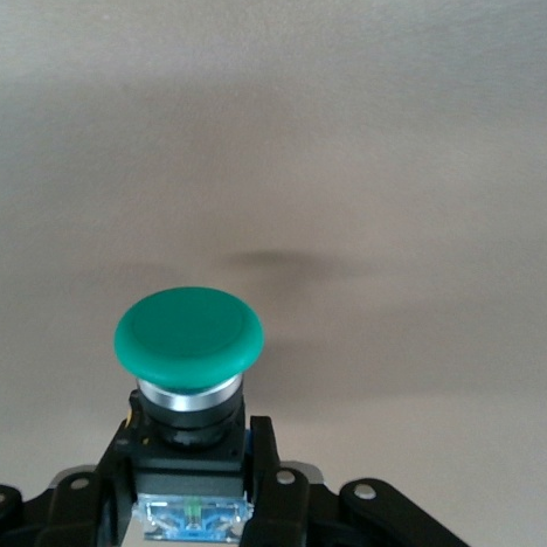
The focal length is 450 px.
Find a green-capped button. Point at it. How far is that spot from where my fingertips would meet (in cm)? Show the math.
Where the fingertips would meet: at (196, 442), depth ≈ 16.4 cm
Green-capped button: at (186, 337), depth ≈ 11.7 cm
Ahead = object depth − fingertip depth = 11.7 − 16.4 = -4.7 cm
Right of the fingertips ≈ 0.0 cm
Down from the fingertips ≈ -4.5 cm
Distance = √(ahead² + right² + down²) = √((-4.7)² + 0.0² + (-4.5)²) = 6.5 cm
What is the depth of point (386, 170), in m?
0.142
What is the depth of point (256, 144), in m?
0.142
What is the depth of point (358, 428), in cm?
19.3
